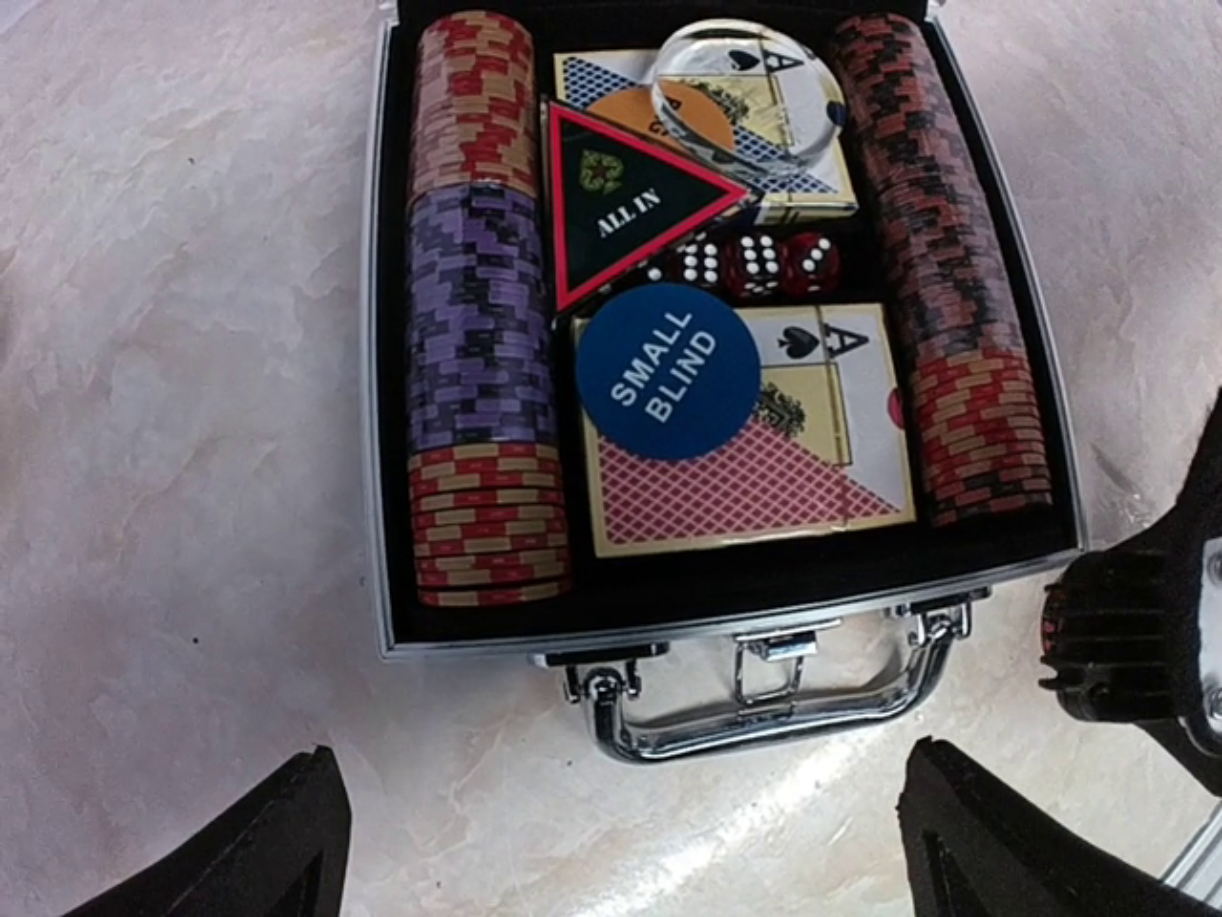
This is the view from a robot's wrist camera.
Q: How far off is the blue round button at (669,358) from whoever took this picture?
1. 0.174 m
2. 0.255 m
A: 1.
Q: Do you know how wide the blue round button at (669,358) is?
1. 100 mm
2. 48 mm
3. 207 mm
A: 2.
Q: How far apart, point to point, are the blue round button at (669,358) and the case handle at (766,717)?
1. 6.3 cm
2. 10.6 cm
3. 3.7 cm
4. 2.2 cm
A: 2.
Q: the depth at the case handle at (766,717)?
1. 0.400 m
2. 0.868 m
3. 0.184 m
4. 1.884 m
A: 3.
